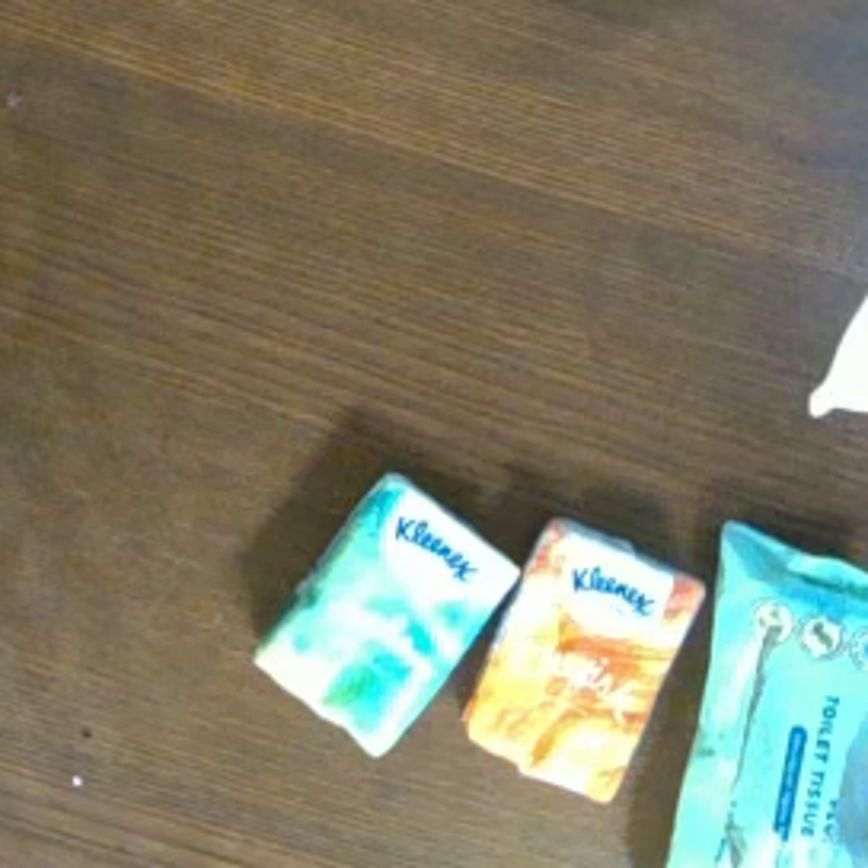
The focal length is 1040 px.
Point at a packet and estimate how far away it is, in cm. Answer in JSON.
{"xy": [413, 579], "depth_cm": 32.8}
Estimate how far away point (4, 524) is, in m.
0.37
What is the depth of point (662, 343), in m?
0.36
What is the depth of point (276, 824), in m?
0.35
